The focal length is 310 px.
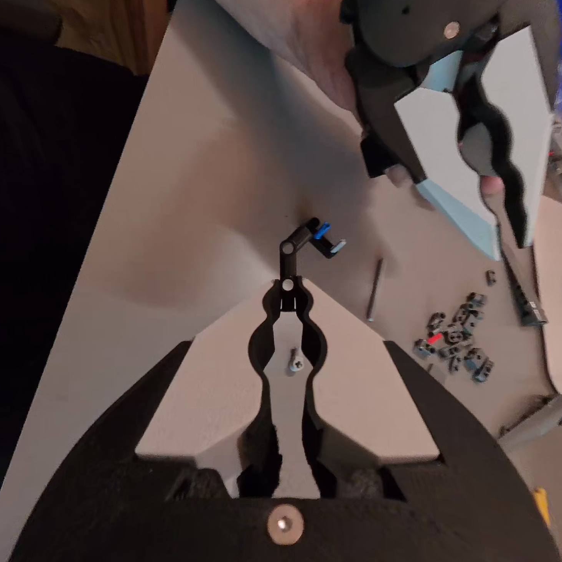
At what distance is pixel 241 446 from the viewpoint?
0.065 m

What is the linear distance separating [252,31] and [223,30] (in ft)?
0.120

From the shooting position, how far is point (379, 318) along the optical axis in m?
0.237

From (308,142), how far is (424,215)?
0.405 ft

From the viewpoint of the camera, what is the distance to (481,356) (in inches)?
9.68

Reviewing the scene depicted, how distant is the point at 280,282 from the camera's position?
0.436 ft

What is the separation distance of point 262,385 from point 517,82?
0.187 m

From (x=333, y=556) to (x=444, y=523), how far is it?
0.070 feet

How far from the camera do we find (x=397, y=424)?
0.066 m

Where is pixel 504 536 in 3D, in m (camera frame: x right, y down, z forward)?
(0.037, 0.043, 0.046)

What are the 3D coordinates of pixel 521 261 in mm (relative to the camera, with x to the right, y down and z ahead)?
(246, -18, 313)

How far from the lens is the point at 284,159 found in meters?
0.259

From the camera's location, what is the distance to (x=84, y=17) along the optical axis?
608 mm

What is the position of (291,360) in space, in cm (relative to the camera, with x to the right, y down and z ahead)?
(0.7, 5.5, 20.4)

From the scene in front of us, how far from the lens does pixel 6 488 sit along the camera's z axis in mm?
141

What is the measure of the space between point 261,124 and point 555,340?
335 mm

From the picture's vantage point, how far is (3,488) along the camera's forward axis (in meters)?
0.140

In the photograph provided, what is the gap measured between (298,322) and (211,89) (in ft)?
0.635
